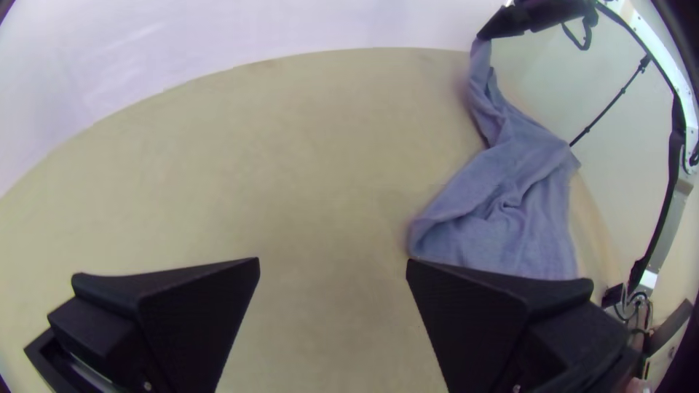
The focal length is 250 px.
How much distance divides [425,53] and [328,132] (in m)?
0.338

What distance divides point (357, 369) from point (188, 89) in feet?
1.112

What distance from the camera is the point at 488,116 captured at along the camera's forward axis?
316 mm

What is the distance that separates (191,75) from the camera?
34.9 cm

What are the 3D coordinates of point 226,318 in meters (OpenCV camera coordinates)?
(-0.037, 0.041, 0.076)

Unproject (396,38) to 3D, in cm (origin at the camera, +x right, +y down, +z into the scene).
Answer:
(16.5, -41.7, 53.0)

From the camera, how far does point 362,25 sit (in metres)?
0.450

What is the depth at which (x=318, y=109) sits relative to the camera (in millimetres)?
268

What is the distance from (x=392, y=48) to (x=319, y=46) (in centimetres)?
15.6

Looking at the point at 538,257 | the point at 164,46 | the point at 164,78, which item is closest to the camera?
the point at 538,257

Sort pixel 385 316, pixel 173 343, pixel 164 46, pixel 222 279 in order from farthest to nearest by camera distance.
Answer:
1. pixel 164 46
2. pixel 385 316
3. pixel 222 279
4. pixel 173 343

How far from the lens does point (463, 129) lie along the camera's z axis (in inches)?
12.39

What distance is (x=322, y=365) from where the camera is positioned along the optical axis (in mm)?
153

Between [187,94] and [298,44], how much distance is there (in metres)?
0.275

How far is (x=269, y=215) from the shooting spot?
200 mm

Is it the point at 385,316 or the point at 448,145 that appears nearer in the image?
the point at 385,316

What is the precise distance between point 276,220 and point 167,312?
6.02 inches

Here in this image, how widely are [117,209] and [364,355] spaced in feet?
0.808

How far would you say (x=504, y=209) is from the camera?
25.4 centimetres

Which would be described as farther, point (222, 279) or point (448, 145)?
point (448, 145)

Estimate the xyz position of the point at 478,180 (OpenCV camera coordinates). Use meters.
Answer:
(0.165, -0.023, 0.249)

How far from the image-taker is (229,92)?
0.841ft

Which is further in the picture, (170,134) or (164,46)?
(164,46)
